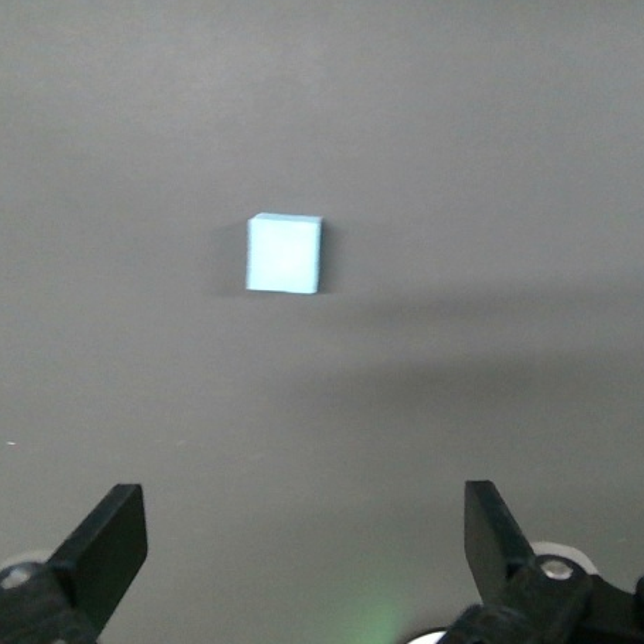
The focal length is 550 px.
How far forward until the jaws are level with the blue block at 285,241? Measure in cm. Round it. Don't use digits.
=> Thirty-two centimetres
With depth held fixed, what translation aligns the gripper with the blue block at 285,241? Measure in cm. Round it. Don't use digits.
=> Four centimetres to the left, nine centimetres up
